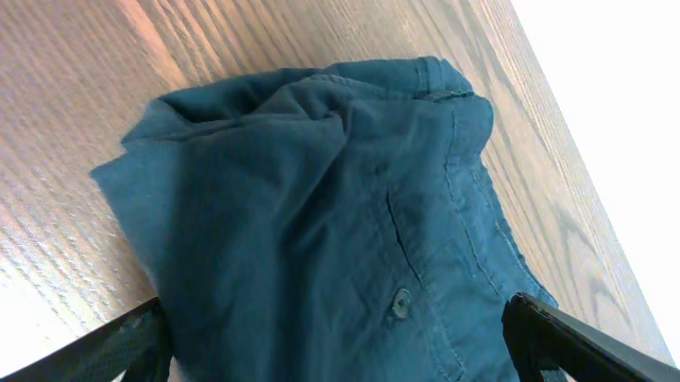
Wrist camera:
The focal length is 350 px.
Which is farther out, the surface at (643,214) or the surface at (121,294)? the surface at (643,214)
I want to know how far the surface at (543,172) is from the camera. 14.2 inches
What's the camera depth reading for the surface at (39,62)? 5.6 inches
Who's farther from the camera here, the surface at (77,243) or the surface at (556,20)? the surface at (556,20)
distance the surface at (643,214) and the surface at (543,172) 5.0 inches
